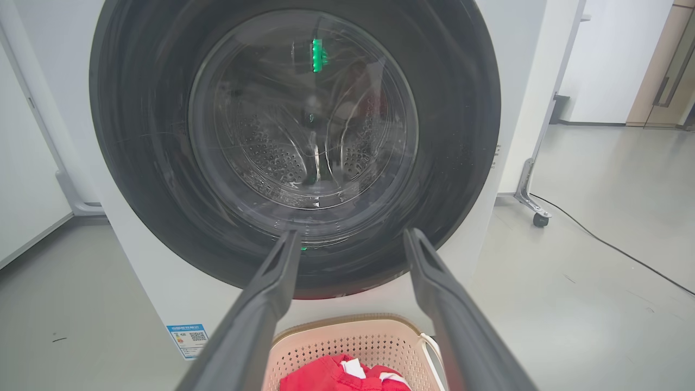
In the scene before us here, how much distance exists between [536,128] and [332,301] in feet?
3.276

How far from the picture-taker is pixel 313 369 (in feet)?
1.456

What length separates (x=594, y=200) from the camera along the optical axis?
48.34 inches

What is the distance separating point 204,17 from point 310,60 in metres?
0.115

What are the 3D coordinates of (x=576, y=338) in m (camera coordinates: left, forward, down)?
(-0.530, 0.596, 0.294)

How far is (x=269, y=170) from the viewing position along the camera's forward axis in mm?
401

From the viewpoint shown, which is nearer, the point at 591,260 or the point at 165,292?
the point at 165,292

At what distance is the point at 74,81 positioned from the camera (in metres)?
0.266

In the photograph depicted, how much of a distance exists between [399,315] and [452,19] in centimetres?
43.5

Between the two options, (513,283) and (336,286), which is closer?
(336,286)

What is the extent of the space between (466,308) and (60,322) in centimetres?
93.4

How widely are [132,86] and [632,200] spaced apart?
190.0 cm

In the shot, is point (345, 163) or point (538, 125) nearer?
point (345, 163)

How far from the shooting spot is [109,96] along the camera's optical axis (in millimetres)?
258

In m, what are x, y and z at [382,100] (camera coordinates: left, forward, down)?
(-0.043, 0.339, -0.143)

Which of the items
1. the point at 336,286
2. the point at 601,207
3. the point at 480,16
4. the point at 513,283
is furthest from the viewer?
the point at 601,207

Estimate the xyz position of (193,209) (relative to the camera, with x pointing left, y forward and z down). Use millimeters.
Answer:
(205, 346, -3)

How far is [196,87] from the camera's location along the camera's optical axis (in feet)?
0.976

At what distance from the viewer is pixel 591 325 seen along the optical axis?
2.054ft

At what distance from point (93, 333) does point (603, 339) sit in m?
1.186

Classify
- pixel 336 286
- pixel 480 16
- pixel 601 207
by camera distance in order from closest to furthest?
pixel 480 16, pixel 336 286, pixel 601 207

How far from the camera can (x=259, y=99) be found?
0.345 m

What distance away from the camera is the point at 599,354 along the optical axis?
0.558 m
